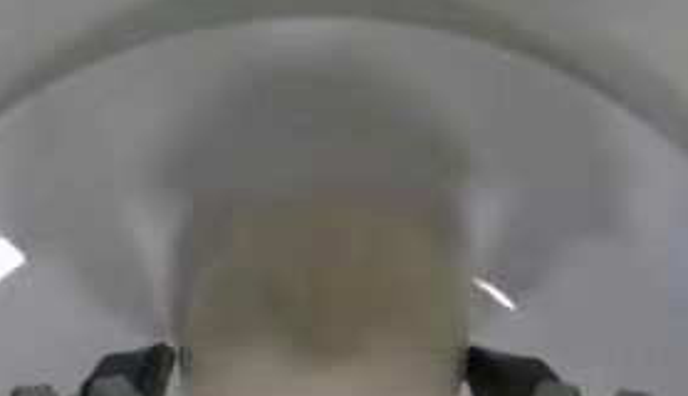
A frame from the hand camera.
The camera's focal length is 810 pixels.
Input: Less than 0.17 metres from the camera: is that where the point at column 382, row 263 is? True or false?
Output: False.
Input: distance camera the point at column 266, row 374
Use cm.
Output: 21.5 centimetres.
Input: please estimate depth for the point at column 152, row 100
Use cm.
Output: 22.3 centimetres.
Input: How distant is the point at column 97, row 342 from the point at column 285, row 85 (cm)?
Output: 9.3 centimetres.
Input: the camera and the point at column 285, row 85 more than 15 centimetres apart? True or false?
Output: True.
